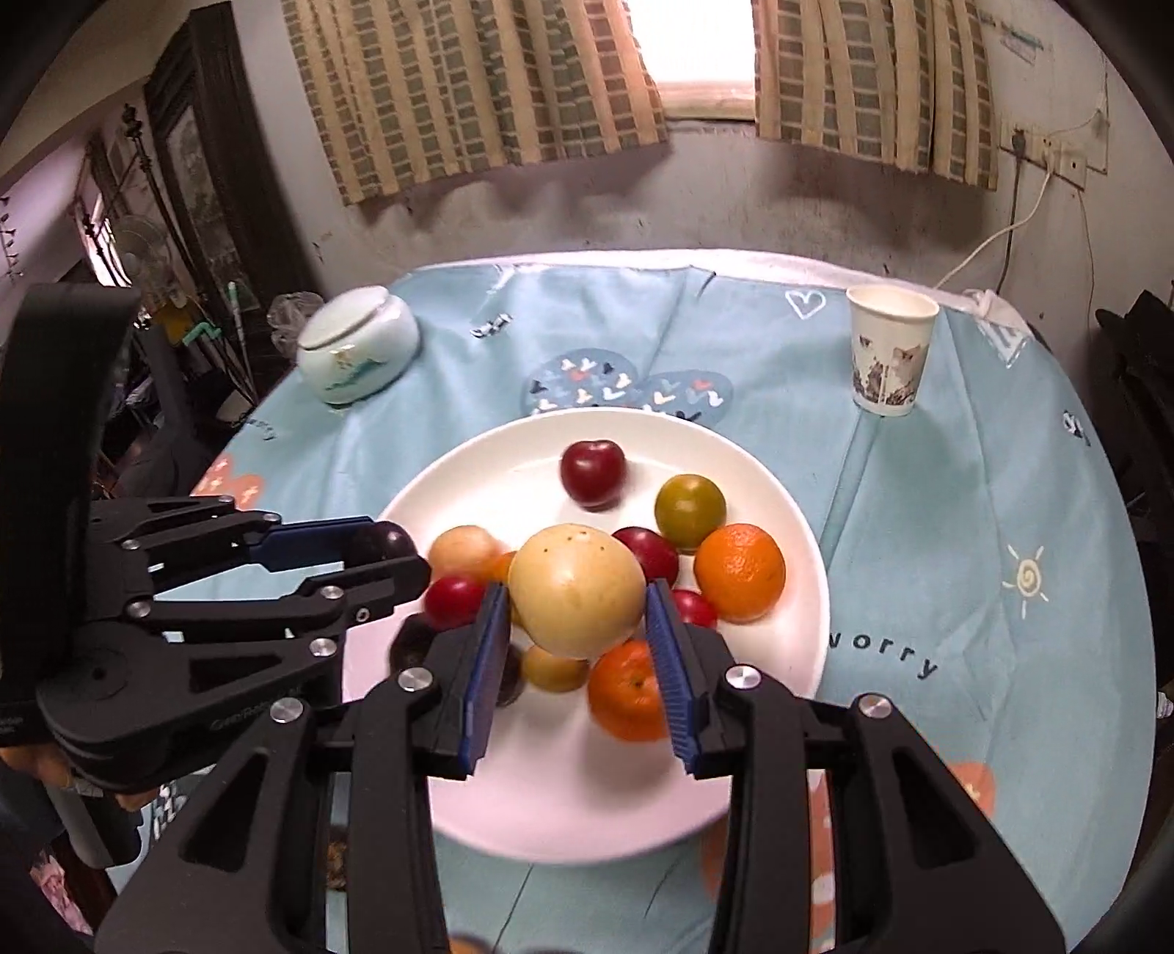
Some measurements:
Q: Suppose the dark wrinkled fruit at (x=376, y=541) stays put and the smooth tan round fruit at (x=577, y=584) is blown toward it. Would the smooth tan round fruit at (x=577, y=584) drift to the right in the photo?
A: no
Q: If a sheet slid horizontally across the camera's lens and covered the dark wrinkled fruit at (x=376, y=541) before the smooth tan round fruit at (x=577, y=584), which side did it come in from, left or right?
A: left
